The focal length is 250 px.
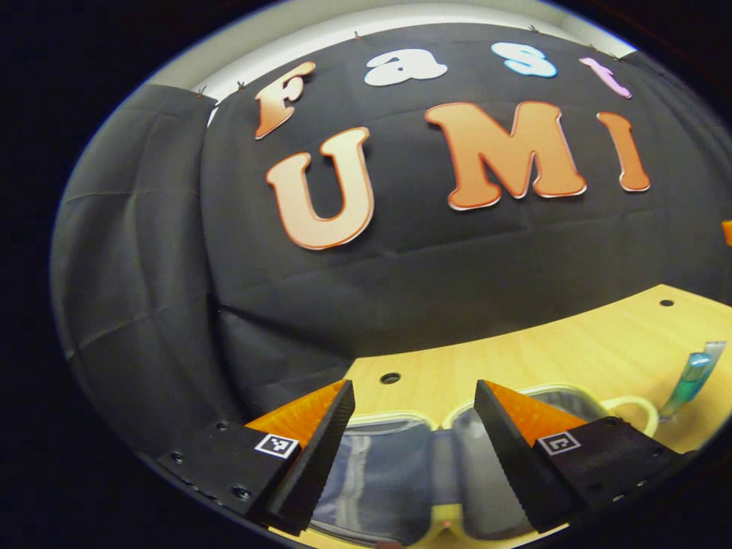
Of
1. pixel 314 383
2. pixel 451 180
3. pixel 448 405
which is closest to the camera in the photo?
pixel 448 405

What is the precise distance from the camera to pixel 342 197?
59.9cm

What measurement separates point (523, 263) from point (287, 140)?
77.5cm

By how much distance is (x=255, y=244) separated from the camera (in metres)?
0.695

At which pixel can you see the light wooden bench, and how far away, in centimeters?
[535,354], 46.4 centimeters

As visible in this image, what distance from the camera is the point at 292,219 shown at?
649 mm

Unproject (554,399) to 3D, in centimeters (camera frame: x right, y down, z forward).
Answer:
(30.3, 24.3, 26.4)

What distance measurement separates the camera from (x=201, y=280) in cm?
66.0

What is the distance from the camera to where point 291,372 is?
724mm

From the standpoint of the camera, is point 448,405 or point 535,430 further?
point 448,405

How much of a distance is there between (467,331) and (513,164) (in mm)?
535

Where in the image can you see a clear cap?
[691, 374]

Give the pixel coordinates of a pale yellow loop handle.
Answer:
(634, 408)

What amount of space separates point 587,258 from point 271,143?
101.8cm

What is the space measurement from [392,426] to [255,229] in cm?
68.1

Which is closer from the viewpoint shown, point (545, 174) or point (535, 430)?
point (535, 430)

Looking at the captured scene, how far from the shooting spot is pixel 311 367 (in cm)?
73.8

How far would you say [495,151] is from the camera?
0.468 meters

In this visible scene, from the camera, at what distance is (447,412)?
0.389m

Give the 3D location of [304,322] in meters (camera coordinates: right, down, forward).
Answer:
(-0.193, 0.166, 0.724)
